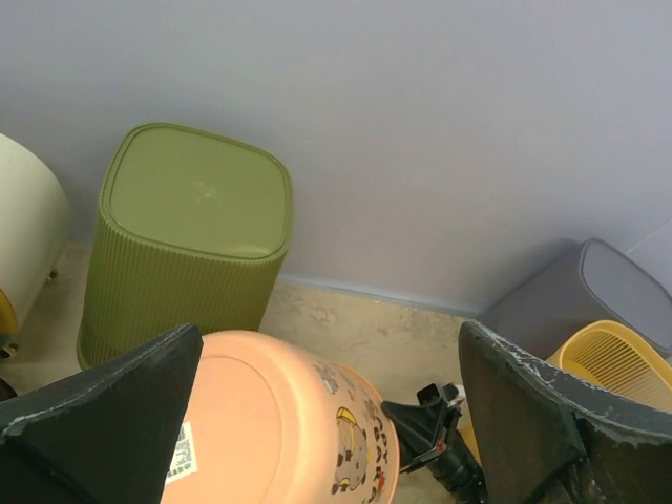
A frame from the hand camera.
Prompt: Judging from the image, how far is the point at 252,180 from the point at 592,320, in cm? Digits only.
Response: 55.8

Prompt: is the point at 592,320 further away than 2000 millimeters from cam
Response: No

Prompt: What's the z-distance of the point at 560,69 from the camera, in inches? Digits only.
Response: 22.8

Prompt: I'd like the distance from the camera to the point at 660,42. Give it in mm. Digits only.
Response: 557

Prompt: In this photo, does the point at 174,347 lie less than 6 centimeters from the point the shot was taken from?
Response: No

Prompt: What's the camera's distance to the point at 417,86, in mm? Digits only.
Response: 585

